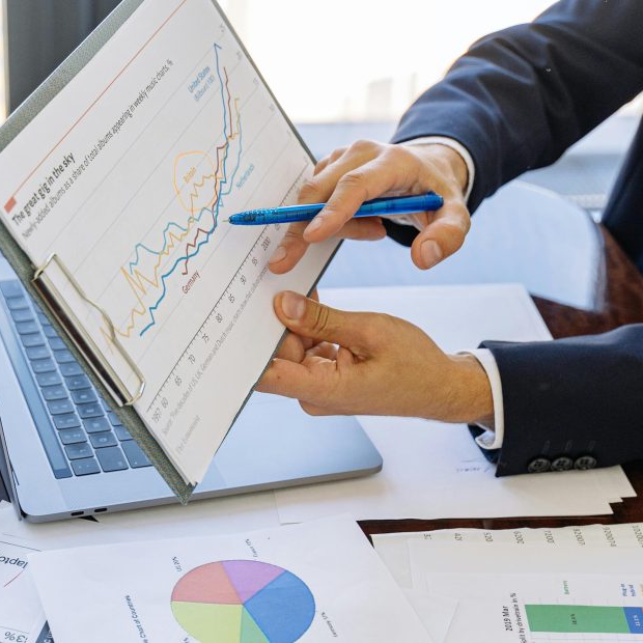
> Quick one: depth of the metal clip on clipboard at (85,337)? Roughly is fine.
85 cm
> Quick one: depth of the laptop keyboard at (63,396)? Roughly is fine.
108 cm
> Quick one: depth of the blue pen at (362,211)? Roughly is fine.
106 cm
